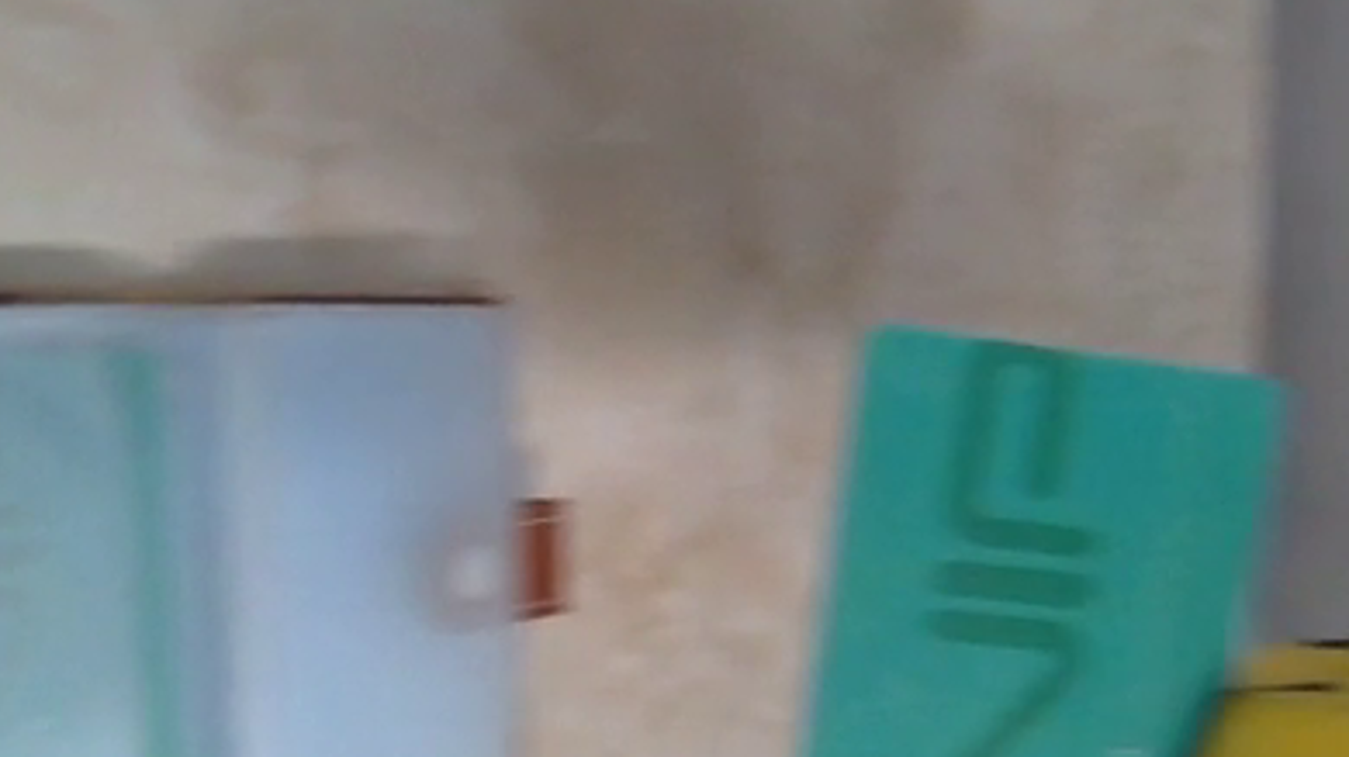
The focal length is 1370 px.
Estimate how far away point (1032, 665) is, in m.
0.160
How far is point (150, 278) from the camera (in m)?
0.219
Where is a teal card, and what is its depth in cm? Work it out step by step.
Location: (1049, 523)
Endpoints: (815, 673), (1190, 736)
Apparent size = sqrt((1190 - 815)^2 + (736 - 673)^2) = 380 px
Physical size ≈ 4.7 cm
Distance = focal length * physical size / apparent size = 1370 * 4.7 / 380 = 16.9 cm
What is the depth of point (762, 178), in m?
0.337
